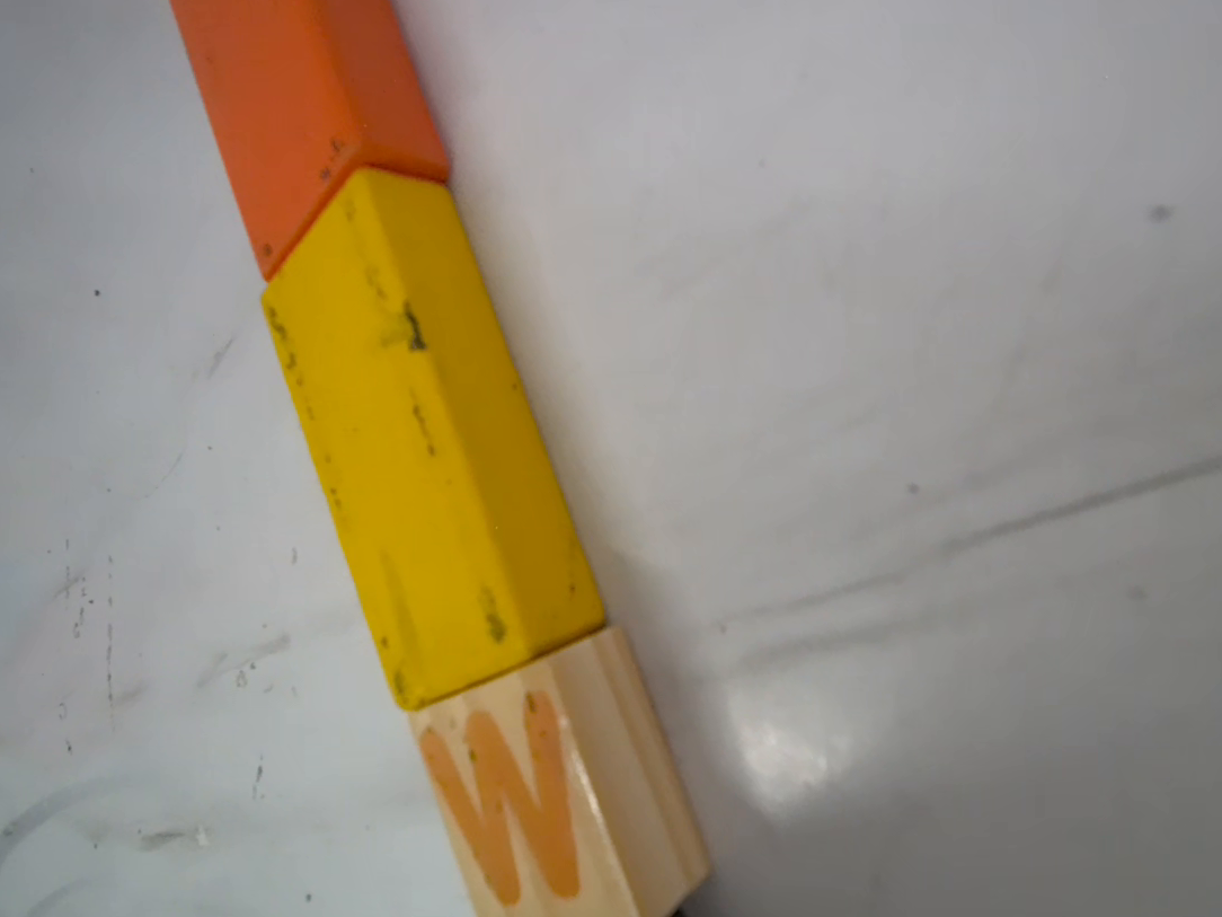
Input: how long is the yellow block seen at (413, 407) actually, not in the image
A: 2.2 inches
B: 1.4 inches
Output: A: 2.2 inches
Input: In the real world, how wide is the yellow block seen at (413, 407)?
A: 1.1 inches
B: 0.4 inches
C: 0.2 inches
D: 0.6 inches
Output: A: 1.1 inches
